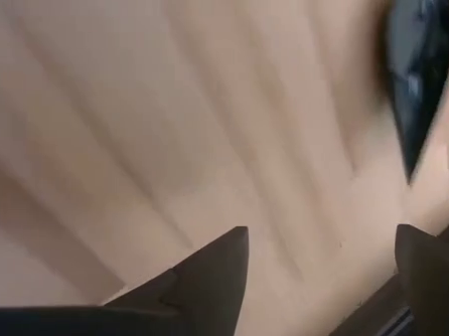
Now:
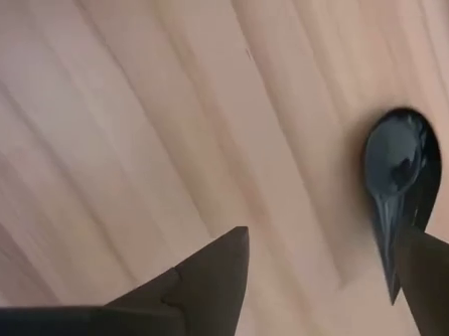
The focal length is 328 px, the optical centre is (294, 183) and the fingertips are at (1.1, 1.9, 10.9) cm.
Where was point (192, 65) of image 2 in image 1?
out of view
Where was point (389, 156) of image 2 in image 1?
[414, 28]
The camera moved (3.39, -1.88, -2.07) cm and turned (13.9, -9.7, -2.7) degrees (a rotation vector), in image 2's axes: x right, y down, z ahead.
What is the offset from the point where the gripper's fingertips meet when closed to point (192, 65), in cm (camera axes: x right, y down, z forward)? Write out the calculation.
In image 1: out of view, so can't triangulate
Depth ~ 13.4 cm
Right of the camera = (x - centre x) * depth / focal length = (192 - 294) * 13.4 / 328 = -4.2 cm
Down from the camera = (y - centre y) * depth / focal length = (65 - 183) * 13.4 / 328 = -4.8 cm
From the fingertips = (right, down, depth) - fingertips = (-4.2, -4.8, 13.4) - (1.1, 1.9, 10.9) = (-5.3, -6.7, 2.5) cm
Between the fingers? no
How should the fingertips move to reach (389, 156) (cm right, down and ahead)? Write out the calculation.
In image 1: (414, 28)
Lens distortion: small
Without the rotation = (414, 28) rotated by (-13.9, 9.7, 2.7) degrees = (475, 116)
Parallax in x = 475 - 389 = 86 px
Pixels from centre = 475 - 294 = 181 px
Depth = (focal length * move right - pixels from centre * move ahead) / parallax = (328 * 3.39 - 181 * (-2.07)) / 86 = (1111.92 - (-374.67)) / 86 = 1486.59 / 86 = 17.3 cm
Right of the camera = (x - centre x) * depth / focal length = (389 - 294) * 17.3 / 328 = 5.0 cm
Down from the camera = (y - centre y) * depth / focal length = (156 - 183) * 17.3 / 328 = -1.4 cm
From the fingertips = (right, down, depth) - fingertips = (5.0, -1.4, 17.3) - (1.1, 1.9, 10.9) = (3.9, -3.3, 6.4) cm
Between the fingers? no
